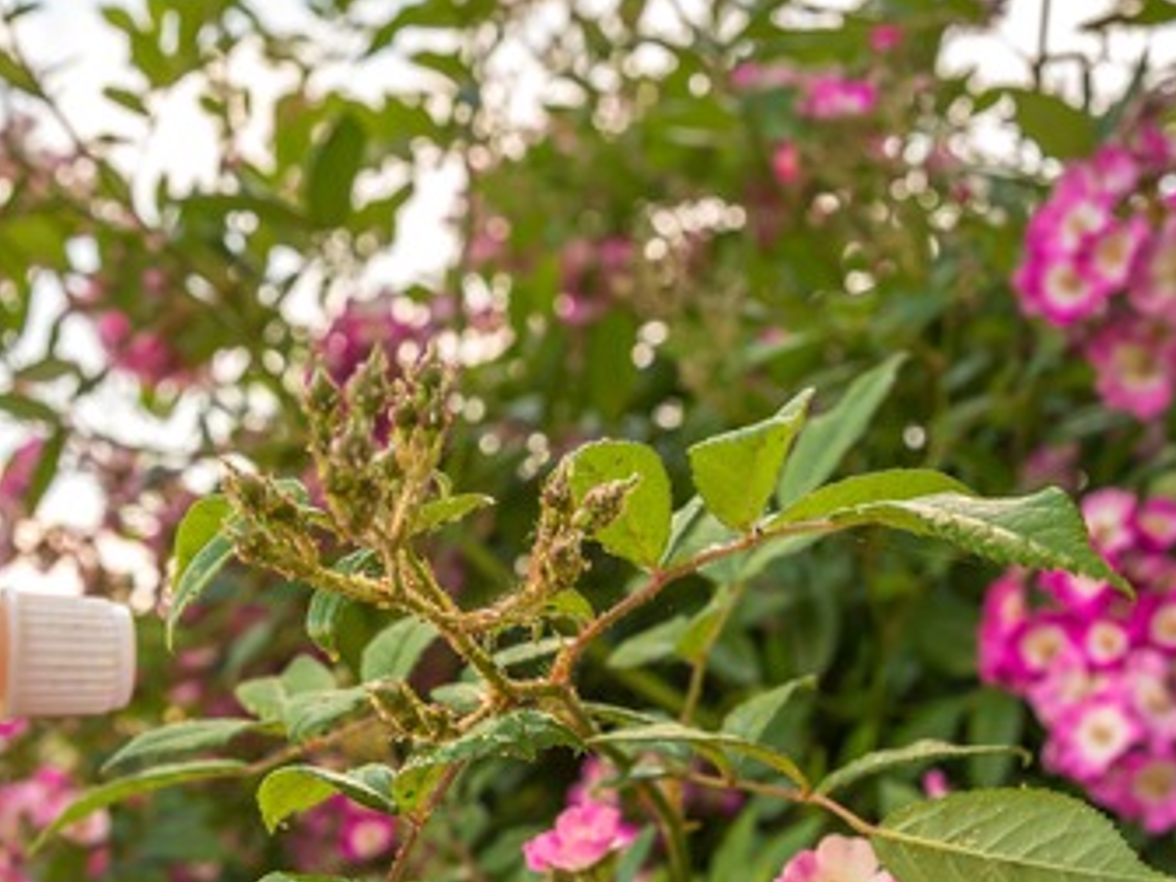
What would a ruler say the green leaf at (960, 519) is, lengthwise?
Probably 5.0 centimetres.
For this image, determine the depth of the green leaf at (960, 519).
34.2 centimetres.
